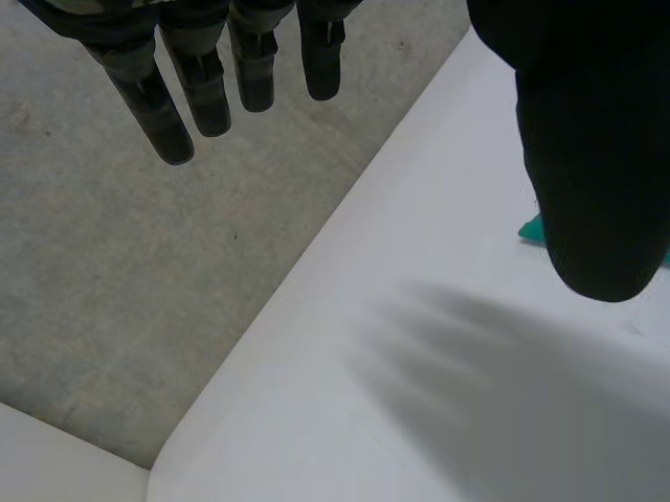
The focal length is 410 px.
Tell me the distance from the camera to pixel column 516, row 286. Roughly is fine.
25 centimetres
Would you say pixel column 278, row 288 lies more than 45 centimetres from where the camera is? (yes/no)
yes
Work out how far pixel column 151, row 358 is from the camera's viewpoint. Roughly is fine.
60 centimetres
So how far away from us is pixel column 445, row 109 in this picture? Roughly is fine.
55 centimetres
What distance is pixel column 434, row 357 from the camera at? Roughly is fine.
28 centimetres
